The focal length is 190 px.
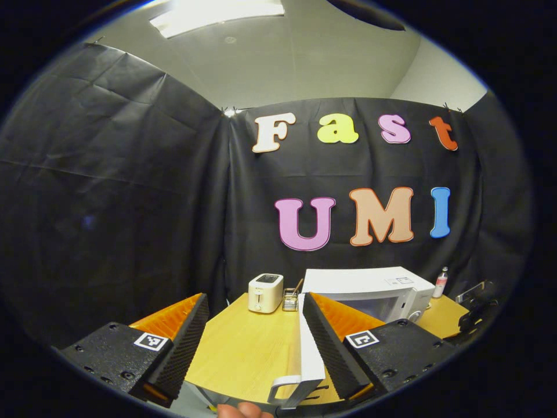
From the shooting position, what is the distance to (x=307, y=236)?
0.945m

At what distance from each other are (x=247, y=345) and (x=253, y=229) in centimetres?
70.3

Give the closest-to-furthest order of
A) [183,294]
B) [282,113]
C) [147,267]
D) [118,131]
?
[118,131], [147,267], [183,294], [282,113]

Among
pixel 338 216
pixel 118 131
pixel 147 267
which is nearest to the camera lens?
pixel 118 131

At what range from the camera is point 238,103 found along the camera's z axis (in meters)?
1.433

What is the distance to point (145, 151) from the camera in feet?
1.787

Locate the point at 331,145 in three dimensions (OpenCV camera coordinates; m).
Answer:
(0.309, -0.409, 0.981)

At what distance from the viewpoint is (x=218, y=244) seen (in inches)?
39.12

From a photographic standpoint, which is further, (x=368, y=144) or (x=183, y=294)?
(x=368, y=144)

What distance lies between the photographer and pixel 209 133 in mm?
980

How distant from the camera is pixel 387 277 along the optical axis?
0.499 m

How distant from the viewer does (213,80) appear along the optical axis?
1.513 meters

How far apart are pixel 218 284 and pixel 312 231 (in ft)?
2.128

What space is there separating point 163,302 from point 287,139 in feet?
3.857

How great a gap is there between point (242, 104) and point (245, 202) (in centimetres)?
107.9

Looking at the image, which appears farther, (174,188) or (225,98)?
(225,98)

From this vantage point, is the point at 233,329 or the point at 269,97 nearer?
the point at 233,329

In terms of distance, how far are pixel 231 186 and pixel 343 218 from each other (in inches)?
27.30

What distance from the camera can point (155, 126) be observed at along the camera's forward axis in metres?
0.576

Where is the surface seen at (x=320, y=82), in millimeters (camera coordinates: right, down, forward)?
(473, -1419, 1418)

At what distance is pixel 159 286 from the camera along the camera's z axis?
559mm

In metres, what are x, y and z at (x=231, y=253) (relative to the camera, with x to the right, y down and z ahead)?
(-0.278, 0.303, 1.052)

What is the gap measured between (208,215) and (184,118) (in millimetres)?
614
